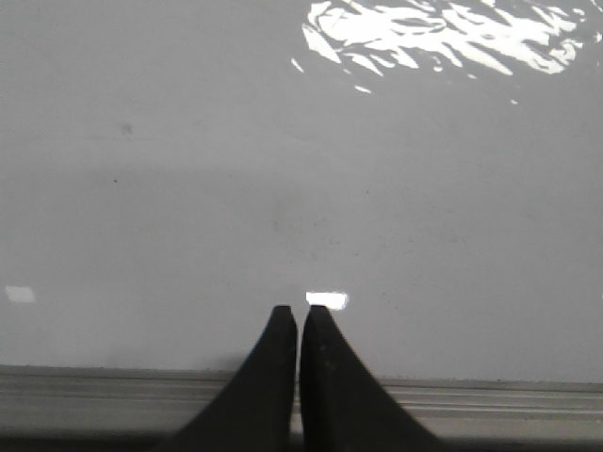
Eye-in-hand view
I'd like the distance from the camera to the point at 304,100.
A. 9.9 in
B. 6.3 in
C. 15.3 in
D. 23.9 in
B
Estimate how far from the lens the point at 445,262 is.
A. 10.0 in
B. 6.2 in
B
Determine whether the point at 134,391 is positioned at a distance of less than 8.5 in from the camera.
A. Yes
B. No
A
Distance from camera: which is greater, the point at 225,163 or the point at 334,368?
A. the point at 225,163
B. the point at 334,368
A
From the camera, how far is the point at 84,121?
A. 1.6 in
B. 0.8 in
C. 6.2 in
D. 3.1 in
C
Camera distance of the point at 267,277?
A. 1.4 in
B. 2.9 in
C. 6.1 in
D. 0.6 in
C
